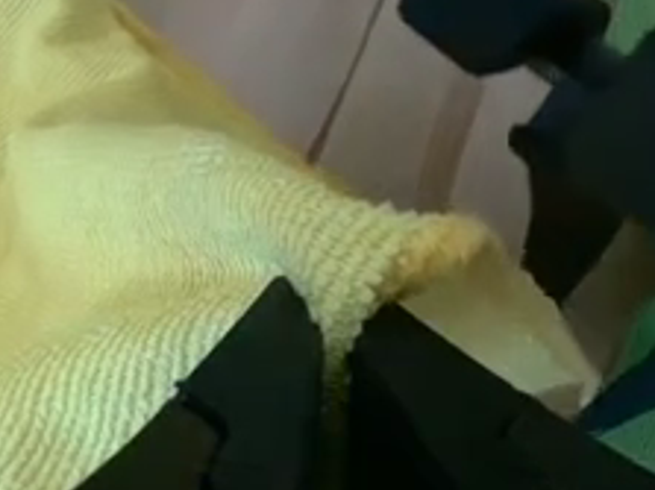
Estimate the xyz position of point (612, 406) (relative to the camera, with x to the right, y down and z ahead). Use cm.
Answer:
(7.5, 4.2, 26.8)

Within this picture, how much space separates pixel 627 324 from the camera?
12.49 inches

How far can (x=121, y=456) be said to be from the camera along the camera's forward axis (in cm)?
6.6

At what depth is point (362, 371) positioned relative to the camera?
8.6 centimetres

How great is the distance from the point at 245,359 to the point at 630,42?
30.2cm

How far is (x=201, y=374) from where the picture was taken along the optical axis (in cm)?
8.1

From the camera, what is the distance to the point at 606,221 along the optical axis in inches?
10.02

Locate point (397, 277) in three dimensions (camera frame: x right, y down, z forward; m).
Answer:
(0.007, 0.003, 0.101)

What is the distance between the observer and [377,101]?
315 mm

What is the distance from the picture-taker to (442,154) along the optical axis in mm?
316

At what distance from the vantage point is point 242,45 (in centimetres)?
30.6

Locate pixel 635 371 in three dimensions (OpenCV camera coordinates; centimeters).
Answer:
(8.0, 3.2, 26.2)

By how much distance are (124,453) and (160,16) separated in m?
0.253

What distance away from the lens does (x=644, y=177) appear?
0.635 ft
